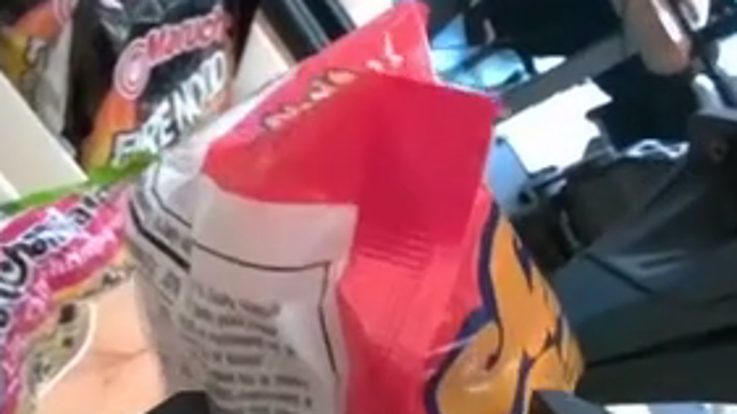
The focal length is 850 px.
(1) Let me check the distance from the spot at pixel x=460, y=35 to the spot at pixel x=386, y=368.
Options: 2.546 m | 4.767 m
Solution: 2.546 m
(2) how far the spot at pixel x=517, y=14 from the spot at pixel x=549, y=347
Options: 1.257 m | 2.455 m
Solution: 2.455 m
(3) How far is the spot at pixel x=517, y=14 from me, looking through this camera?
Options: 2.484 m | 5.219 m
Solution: 2.484 m
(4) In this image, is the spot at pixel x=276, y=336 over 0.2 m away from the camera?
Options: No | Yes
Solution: No
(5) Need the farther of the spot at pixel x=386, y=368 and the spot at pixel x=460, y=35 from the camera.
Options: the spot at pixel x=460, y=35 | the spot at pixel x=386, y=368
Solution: the spot at pixel x=460, y=35
